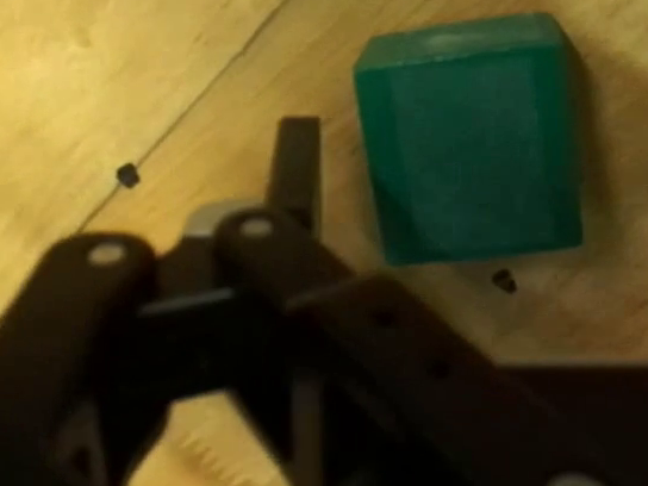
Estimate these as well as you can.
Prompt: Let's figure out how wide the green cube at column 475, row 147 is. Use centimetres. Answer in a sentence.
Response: The real width of the green cube at column 475, row 147 is roughly 3.6 centimetres.

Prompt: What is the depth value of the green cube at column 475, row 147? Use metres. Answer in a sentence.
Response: The distance from the camera to the green cube at column 475, row 147 is 0.146 metres.

